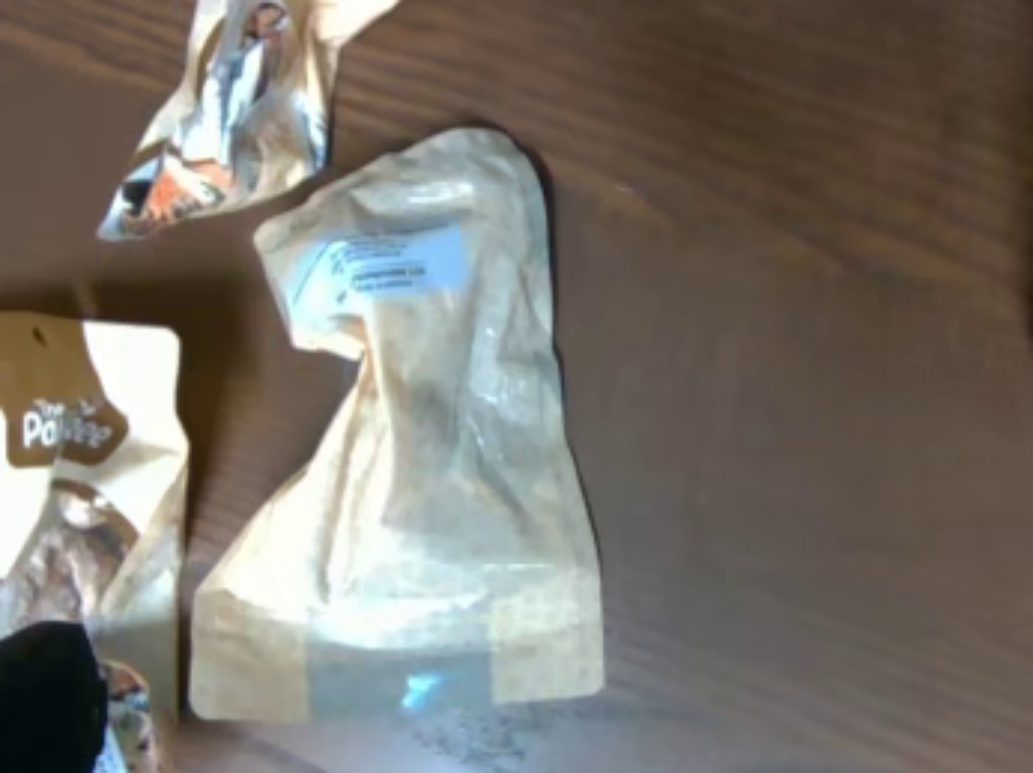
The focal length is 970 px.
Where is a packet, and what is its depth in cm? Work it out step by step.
Location: (398, 595)
Edge pixels: (364, 169), (400, 708)
Span in the image = sqrt((400 - 364)^2 + (708 - 169)^2) = 540 px
Actual span: about 20.5 cm
Depth = focal length * actual span / span in the image = 970 * 20.5 / 540 = 36.8 cm
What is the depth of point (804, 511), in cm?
38.3
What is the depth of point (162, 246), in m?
0.409
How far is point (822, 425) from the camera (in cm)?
38.5
